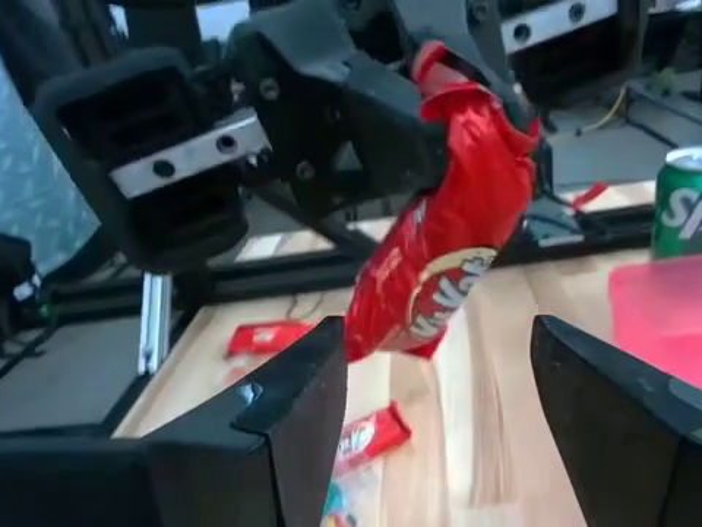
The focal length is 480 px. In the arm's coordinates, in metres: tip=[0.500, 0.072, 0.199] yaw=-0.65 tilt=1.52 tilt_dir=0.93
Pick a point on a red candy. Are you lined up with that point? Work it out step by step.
Red candy: pixel (446, 226)
Going straight down, the gripper lands at: (453, 341)
Error right in the image ~ 0.002 m
Error up in the image ~ -0.006 m, ignoring height (the point only appears above the landing spot because of the viewpoint)
Image right, in the arm's axes = (cos(yaw), sin(yaw)) = (cos(-0.65), sin(-0.65)) = (0.796, -0.605)
Image up, in the arm's axes = (-sin(yaw), cos(yaw)) = (0.605, 0.796)
Move = error right * image right + error up * image up = 0.002 * (0.796, -0.605) + (-0.006) * (0.605, 0.796) = (-0.002, -0.006) m
Goal = tip + move = (0.500, 0.072) + (-0.002, -0.006) = (0.498, 0.066) m
Distance to move = sqrt((-0.002)**2 + (-0.006)**2) = 0.006 m
Lined up (within 0.02 m)? 0.006 < 0.02, so yes
